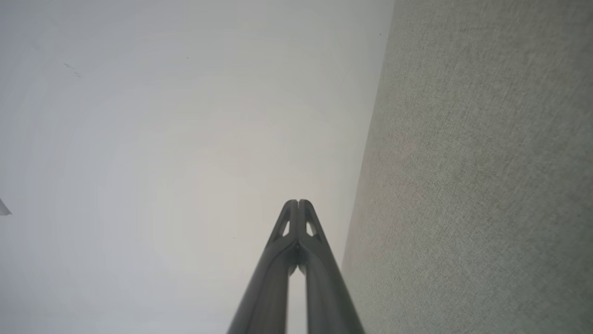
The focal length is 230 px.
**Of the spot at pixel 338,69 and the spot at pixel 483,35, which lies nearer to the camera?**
The spot at pixel 483,35.

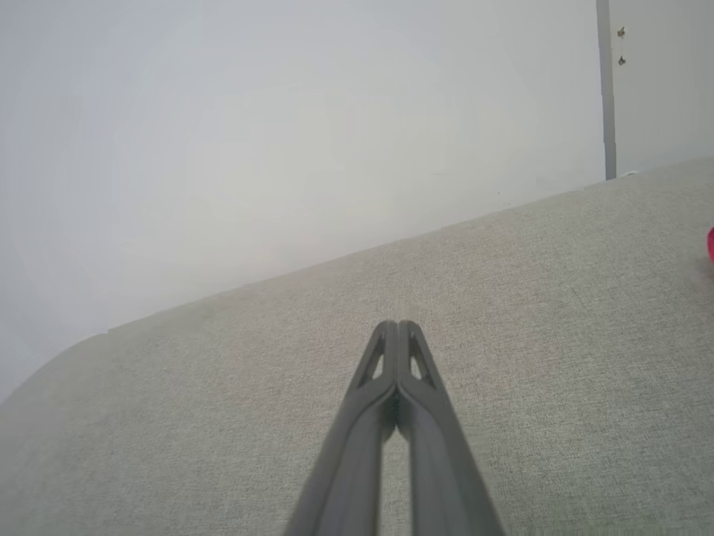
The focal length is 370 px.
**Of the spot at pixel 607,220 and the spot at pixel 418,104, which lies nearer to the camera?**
The spot at pixel 607,220.

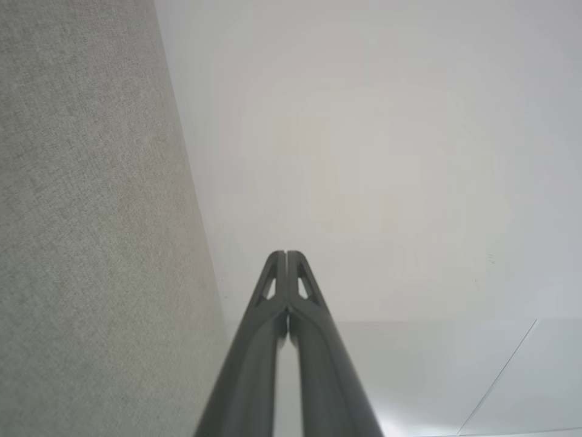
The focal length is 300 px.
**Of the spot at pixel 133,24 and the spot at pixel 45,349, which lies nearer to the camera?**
The spot at pixel 45,349.

